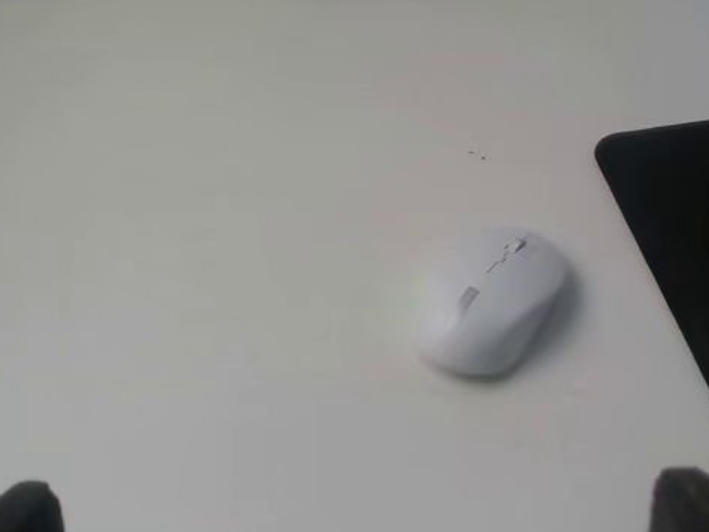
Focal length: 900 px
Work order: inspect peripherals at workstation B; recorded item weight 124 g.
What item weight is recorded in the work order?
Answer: The recorded item weight is 124 g.
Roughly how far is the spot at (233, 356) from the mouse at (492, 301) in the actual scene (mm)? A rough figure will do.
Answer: 135 millimeters
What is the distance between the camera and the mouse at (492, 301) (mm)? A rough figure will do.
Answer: 465 millimeters
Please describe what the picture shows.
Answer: A white computer mouse rests on a pale surface, with part of a flat black object at the right and two dark gripper tips at the lower corners.
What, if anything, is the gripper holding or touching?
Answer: Nothing
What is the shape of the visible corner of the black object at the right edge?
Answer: Rounded
